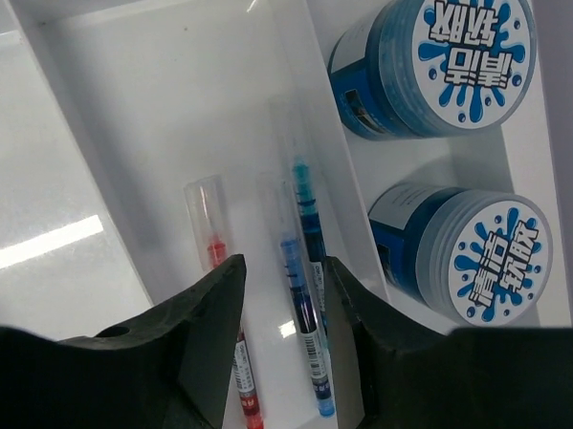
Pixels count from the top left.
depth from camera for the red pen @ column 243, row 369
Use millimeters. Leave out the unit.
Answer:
199
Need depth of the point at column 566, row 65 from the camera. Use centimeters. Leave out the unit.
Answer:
26.5
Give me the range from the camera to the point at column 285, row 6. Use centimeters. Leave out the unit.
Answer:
16.8
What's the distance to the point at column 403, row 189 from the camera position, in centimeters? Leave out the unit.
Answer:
20.8
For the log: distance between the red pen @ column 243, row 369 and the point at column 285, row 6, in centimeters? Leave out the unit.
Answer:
18.0
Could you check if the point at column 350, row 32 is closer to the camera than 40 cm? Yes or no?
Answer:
yes
